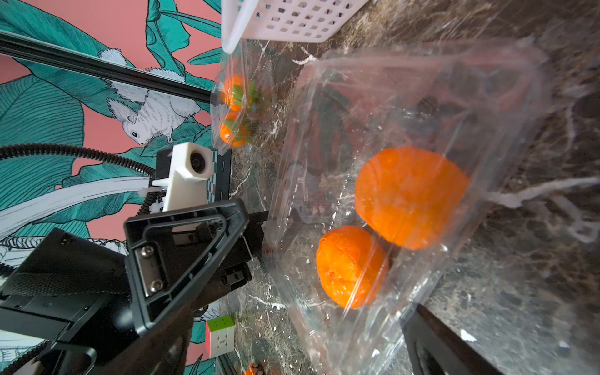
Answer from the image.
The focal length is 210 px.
Input: how far in front of the tool tip is the orange near (347, 246), along the approach
No need to be exact. Reply in plain English.
Output: To be level with the orange near (347, 246), the gripper must still advance 56mm.
Input: How far forward, along the gripper's axis, is the container near (451, 100) from the tips of the jaws? No need to be exact. Reply in plain English.
Output: Along where the gripper points, the separation between its tips and the container near (451, 100) is 83mm.
Input: Starting from the current fingertip position, how should the arm move in the gripper frame to reach the white basket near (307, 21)? No need to be exact. Reply in plain English.
Output: The three-part move needed to put the fingertips on the white basket is 7mm to the right, 133mm up and 173mm forward.
Input: Which side of the fingers is the orange near (347, 246) on, and how far over? No need to be exact. Reply in plain English.
Output: Lining my fingers up with the orange near (347, 246) takes a sideways move of 34mm to the right.
